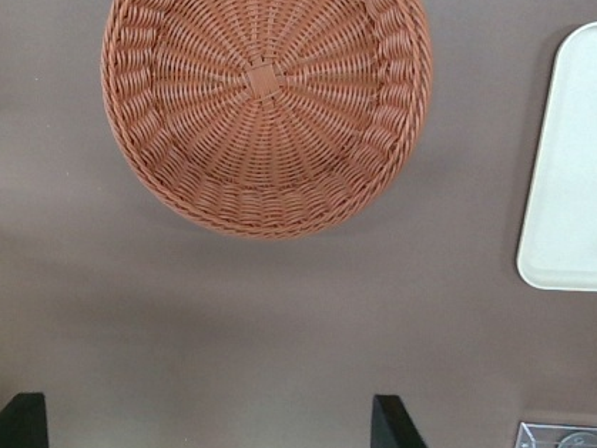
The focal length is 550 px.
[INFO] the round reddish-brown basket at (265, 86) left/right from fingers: 1.0 inches to the right
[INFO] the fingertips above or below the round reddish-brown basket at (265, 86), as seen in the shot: below
